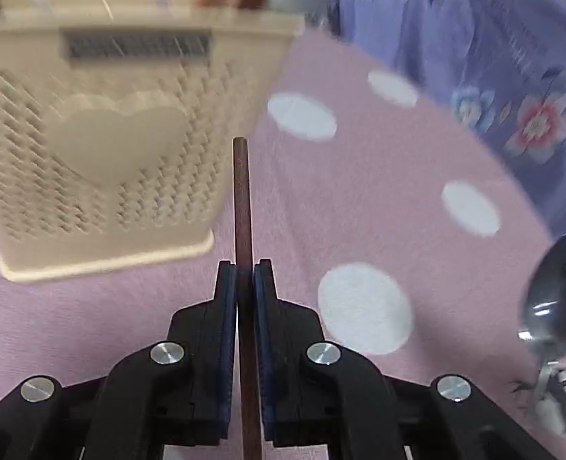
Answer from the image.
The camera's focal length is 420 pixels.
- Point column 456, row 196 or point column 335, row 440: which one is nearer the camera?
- Point column 335, row 440.
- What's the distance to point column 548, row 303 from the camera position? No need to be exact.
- 160mm.
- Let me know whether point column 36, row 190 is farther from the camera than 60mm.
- yes
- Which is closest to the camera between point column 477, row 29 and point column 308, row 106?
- Point column 308, row 106 sits closer.
